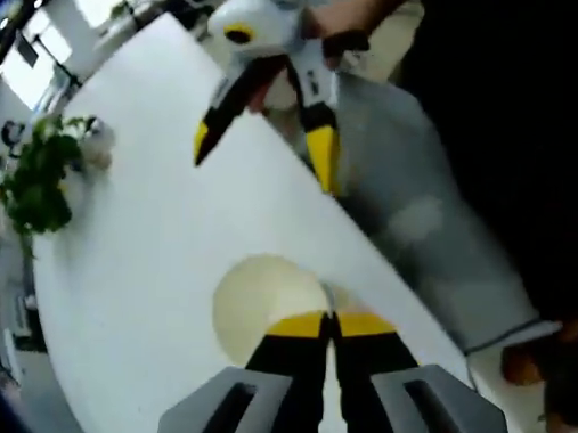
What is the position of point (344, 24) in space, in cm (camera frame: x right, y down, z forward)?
(4.8, -19.0, 18.0)

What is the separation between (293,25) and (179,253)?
38.1 centimetres

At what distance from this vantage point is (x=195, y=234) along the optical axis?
1.308 ft

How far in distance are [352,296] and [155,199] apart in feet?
1.362

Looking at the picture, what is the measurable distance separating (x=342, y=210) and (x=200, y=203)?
24.8 cm

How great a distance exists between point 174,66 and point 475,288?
931 mm

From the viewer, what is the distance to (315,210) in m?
0.359

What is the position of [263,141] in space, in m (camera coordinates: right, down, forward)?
(-0.047, -0.133, 0.421)

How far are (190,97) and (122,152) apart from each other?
25.1 cm

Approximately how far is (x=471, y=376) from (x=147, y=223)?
2.063ft

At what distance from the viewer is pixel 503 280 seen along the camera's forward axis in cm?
16.7

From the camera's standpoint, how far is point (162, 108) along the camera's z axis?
1.814ft

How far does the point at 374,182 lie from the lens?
310 millimetres

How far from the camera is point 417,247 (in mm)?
279

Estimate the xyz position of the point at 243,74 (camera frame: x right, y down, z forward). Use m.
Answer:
(-0.050, -0.139, 0.209)

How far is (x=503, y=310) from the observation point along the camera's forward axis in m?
0.172

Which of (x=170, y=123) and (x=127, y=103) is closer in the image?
(x=170, y=123)

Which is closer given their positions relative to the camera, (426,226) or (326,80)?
(326,80)

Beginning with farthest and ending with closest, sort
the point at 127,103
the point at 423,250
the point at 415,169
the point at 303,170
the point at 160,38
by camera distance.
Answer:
the point at 160,38
the point at 127,103
the point at 303,170
the point at 423,250
the point at 415,169

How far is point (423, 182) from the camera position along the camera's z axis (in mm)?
241

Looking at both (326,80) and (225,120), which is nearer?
(326,80)

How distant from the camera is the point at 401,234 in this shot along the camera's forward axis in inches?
11.75

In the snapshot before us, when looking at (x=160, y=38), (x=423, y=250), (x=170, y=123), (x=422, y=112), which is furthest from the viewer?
(x=160, y=38)
